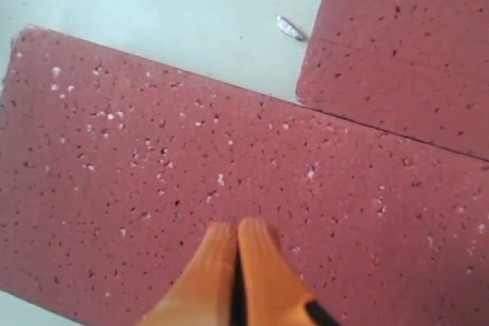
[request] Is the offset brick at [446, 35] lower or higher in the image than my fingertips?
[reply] Higher.
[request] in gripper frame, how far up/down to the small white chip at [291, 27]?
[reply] Up: 3.8 centimetres.
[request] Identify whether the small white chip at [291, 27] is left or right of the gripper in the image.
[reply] Right.
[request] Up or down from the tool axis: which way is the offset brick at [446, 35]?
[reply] Up.
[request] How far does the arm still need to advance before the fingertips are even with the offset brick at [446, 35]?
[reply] 7.5 centimetres.
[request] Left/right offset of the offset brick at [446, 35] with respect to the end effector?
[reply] Right: 7.6 centimetres.
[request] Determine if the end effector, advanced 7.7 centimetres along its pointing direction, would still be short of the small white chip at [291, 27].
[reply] Yes.
